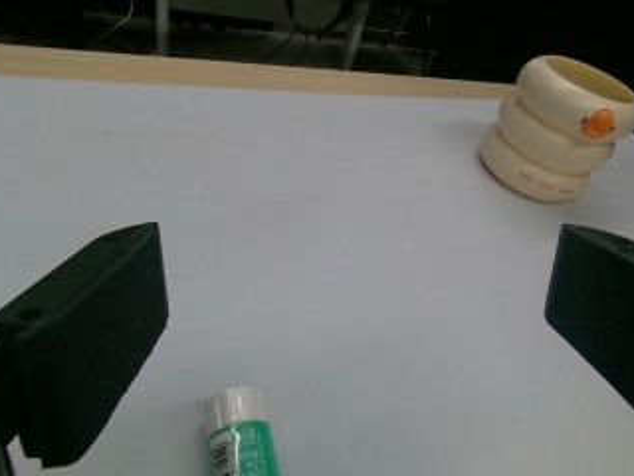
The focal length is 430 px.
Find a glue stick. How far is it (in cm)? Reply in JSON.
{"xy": [240, 437], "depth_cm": 15.9}
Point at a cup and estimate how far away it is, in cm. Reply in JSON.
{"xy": [563, 125], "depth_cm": 33.7}
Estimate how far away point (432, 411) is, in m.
0.214
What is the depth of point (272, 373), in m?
0.206
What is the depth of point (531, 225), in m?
0.359
